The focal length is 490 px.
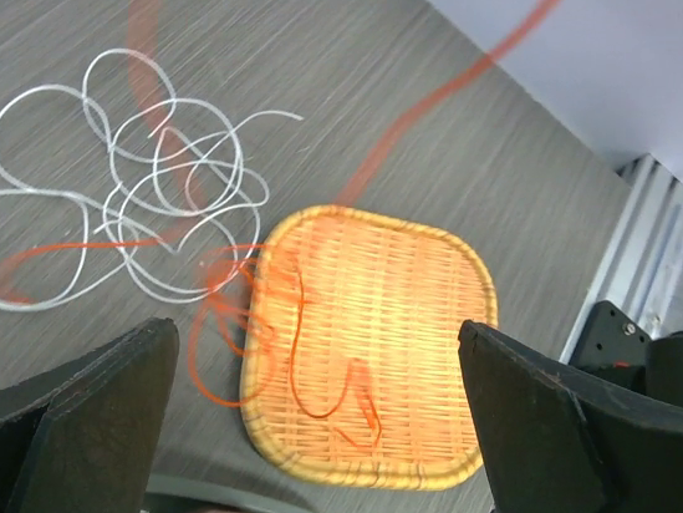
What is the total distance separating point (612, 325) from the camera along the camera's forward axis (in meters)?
0.462

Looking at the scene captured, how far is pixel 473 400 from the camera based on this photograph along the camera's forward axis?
137mm

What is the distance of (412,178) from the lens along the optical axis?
44.0cm

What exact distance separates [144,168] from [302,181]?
121 mm

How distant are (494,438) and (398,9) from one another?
1.572 feet

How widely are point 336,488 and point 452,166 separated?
0.296m

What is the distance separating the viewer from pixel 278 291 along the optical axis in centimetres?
34.5

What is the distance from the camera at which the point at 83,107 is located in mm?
352

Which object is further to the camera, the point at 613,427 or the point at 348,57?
the point at 348,57

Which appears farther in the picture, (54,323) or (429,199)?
(429,199)

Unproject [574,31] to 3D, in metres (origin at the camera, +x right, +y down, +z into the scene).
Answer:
(0.239, -0.231, 0.511)

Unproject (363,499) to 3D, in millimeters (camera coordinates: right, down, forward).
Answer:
(16, 172, 340)

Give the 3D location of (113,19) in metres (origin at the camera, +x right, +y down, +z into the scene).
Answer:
(-0.179, -0.186, 0.381)

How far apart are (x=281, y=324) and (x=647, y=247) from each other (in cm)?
41.3

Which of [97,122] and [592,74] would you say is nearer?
[97,122]

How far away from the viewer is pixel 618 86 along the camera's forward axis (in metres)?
0.531

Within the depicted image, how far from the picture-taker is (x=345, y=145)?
0.425 metres

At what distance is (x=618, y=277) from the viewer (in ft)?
1.624

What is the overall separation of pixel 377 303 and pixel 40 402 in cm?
31.3

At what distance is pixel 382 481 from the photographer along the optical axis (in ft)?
1.069

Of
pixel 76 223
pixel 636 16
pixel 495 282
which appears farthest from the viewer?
pixel 636 16

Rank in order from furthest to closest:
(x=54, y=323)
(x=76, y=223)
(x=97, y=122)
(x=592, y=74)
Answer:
(x=592, y=74)
(x=97, y=122)
(x=76, y=223)
(x=54, y=323)

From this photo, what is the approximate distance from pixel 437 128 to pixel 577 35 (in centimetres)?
19.2
